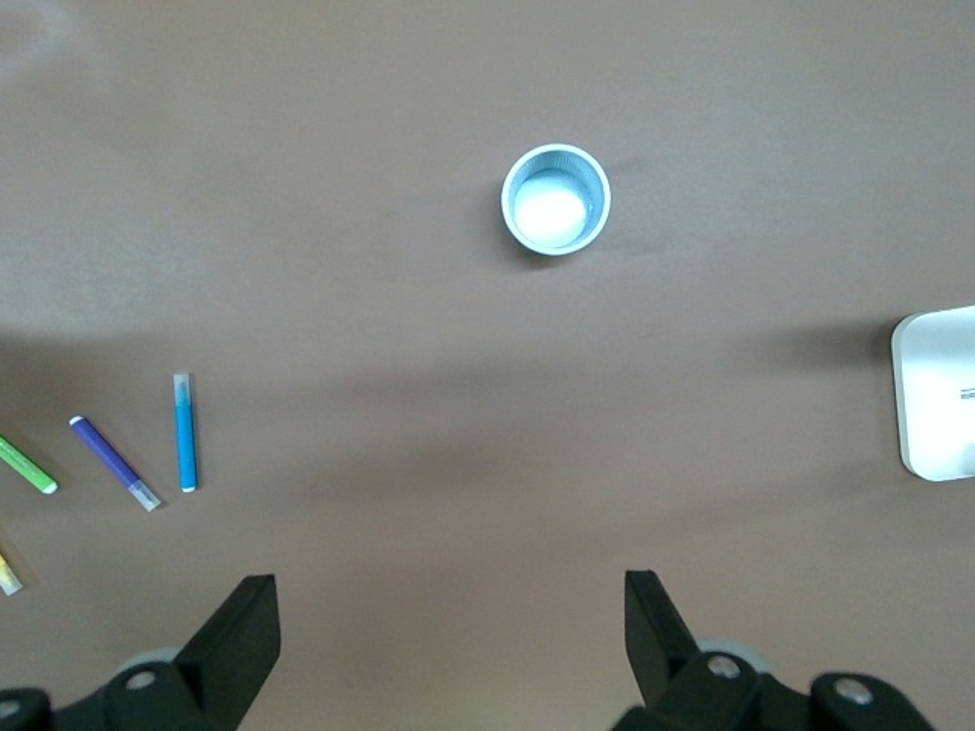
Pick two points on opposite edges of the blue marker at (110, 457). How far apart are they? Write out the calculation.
Real span ≈ 13.1 cm
Edge pixels: (74, 418), (155, 507)
Apparent span = √((155 - 74)² + (507 - 418)²) = 120 px
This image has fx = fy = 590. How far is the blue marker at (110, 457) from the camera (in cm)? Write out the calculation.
Depth = focal length × real span / apparent span = 590 × 13.1 / 120 = 64.4 cm
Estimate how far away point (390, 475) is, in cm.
63.7
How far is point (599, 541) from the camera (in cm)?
63.1
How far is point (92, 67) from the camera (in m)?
0.59
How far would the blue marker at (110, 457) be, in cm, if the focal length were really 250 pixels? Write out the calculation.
Depth = focal length × real span / apparent span = 250 × 13.1 / 120 = 27.3 cm
